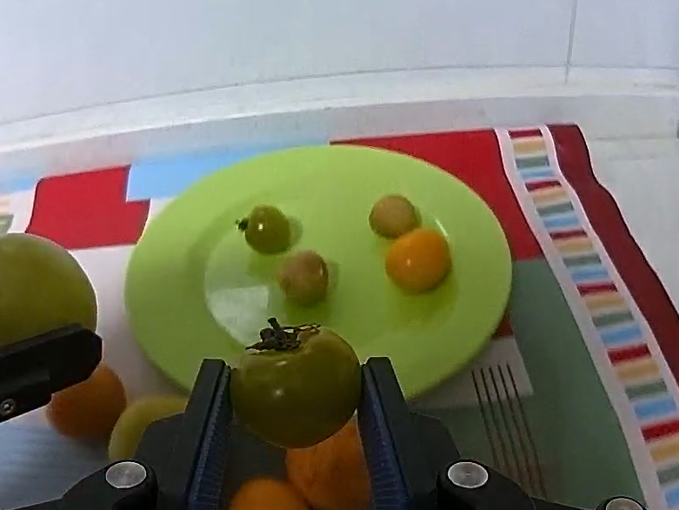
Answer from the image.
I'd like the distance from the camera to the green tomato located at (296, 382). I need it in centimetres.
10.5 centimetres.
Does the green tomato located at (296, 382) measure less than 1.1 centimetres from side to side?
No.
